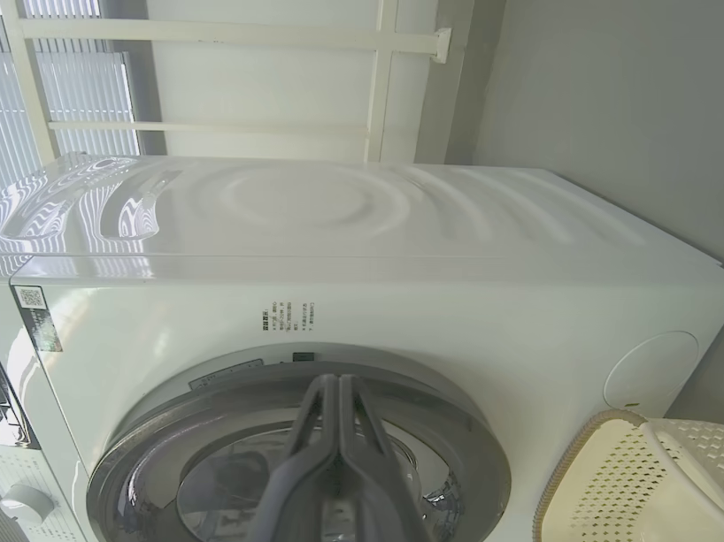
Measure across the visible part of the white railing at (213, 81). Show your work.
Real size ≈ 79.6 cm
Endpoints: (19, 81), (388, 81)
Size in pixels = 388 − 19 = 369 px
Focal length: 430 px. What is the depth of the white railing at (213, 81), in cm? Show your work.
Depth = focal length × real size ÷ size in pixels = 430 × 79.6 ÷ 369 = 92.8 cm
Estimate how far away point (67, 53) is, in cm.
91.1
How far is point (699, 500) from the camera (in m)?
0.322
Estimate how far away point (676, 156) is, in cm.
48.7
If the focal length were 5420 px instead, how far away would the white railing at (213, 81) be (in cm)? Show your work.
Depth = focal length × real size ÷ size in pixels = 5420 × 79.6 ÷ 369 = 1169.2 cm
